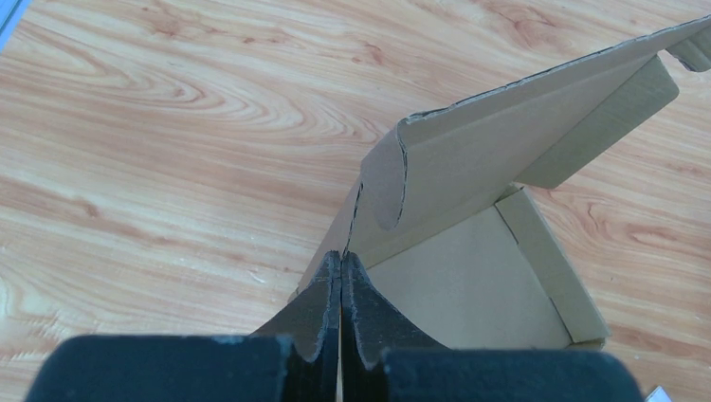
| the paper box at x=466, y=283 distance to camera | 315 mm. |
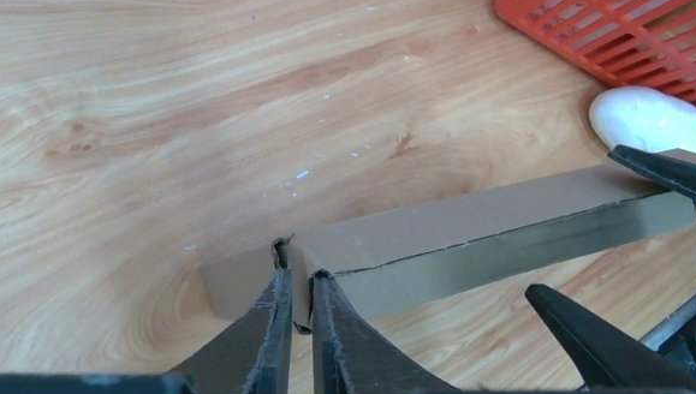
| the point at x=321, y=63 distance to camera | 330 mm. |
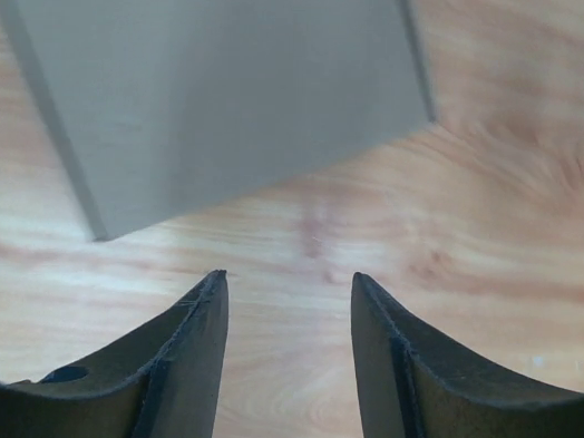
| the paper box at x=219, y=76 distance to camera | 277 mm. |
